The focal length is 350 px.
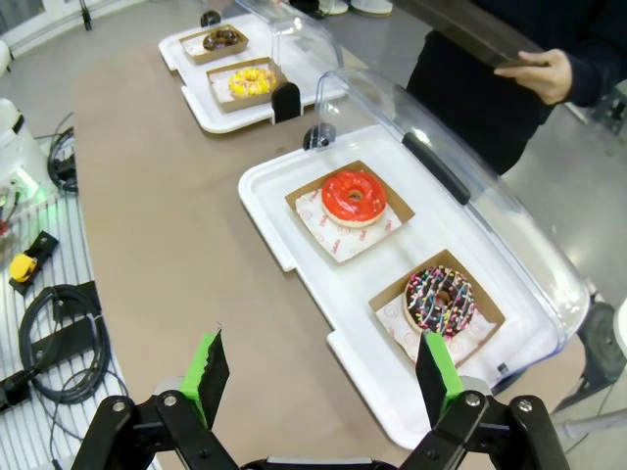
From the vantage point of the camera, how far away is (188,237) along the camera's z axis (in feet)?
1.62

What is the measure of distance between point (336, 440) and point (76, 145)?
70.0 centimetres

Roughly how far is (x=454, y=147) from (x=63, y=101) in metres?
2.66

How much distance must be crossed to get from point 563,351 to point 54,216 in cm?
104.1

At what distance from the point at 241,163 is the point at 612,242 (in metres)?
2.30

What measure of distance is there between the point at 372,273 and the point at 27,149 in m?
0.82

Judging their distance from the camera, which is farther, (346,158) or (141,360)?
(346,158)

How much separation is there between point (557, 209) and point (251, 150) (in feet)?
6.41

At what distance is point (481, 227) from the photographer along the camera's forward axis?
11.93 inches

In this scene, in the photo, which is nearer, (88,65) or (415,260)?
(415,260)

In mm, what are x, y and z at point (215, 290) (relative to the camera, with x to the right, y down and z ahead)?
(-131, 63, 454)

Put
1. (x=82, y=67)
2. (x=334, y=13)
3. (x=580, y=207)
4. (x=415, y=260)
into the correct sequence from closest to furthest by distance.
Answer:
1. (x=415, y=260)
2. (x=580, y=207)
3. (x=82, y=67)
4. (x=334, y=13)

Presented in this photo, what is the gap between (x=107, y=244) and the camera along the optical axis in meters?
0.48

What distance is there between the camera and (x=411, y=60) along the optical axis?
239.5 centimetres

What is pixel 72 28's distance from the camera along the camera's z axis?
2638mm

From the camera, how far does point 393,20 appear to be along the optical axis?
2.76 m

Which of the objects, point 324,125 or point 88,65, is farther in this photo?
point 88,65

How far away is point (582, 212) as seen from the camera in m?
1.76

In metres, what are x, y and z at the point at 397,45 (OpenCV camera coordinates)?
(0.670, -1.589, 2.495)

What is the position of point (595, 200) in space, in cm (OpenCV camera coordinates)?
(188.3, -28.5, 182.9)

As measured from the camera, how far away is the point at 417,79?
74.5 centimetres

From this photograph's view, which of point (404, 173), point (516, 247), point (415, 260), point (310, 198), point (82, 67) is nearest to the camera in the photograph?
point (516, 247)

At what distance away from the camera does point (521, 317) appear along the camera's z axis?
446 millimetres
